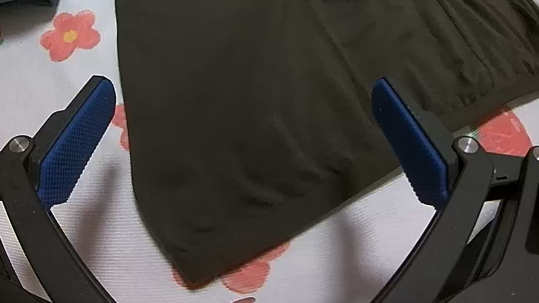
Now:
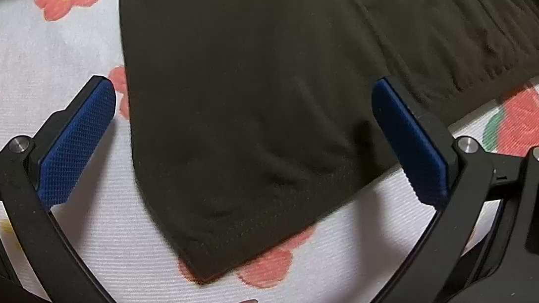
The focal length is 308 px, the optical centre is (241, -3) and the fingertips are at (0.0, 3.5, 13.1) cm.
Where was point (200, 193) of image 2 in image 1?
[189, 213]
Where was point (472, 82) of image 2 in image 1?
[443, 111]
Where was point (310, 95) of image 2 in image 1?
[285, 129]
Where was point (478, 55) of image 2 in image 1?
[452, 84]
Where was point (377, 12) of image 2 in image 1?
[353, 49]
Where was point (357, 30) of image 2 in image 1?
[333, 67]
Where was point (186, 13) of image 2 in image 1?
[176, 56]
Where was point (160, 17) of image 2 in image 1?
[154, 60]
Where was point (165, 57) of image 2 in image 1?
[159, 97]
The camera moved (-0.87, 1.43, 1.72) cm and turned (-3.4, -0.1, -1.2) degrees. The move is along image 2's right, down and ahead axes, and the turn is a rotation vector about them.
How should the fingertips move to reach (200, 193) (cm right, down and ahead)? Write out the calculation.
Match in image 1: (189, 213)
Lens distortion: too large to triangulate
Depth by eye ≈ 9.3 cm
Right of the camera ≈ -1.5 cm
Down from the camera ≈ 7.0 cm
Offset = (right, down, depth) - fingertips = (-1.5, 7.0, 9.3) - (0.0, 3.5, 13.1) = (-1.5, 3.5, -3.8) cm
Between the fingers? no
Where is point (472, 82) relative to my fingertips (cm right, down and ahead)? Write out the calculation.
Match in image 1: (443, 111)
Lens distortion: too large to triangulate
Depth by eye ≈ 12.7 cm
Right of the camera ≈ 12.5 cm
Down from the camera ≈ 4.6 cm
Offset = (right, down, depth) - fingertips = (12.5, 4.6, 12.7) - (0.0, 3.5, 13.1) = (12.5, 1.1, -0.4) cm
Between the fingers? no
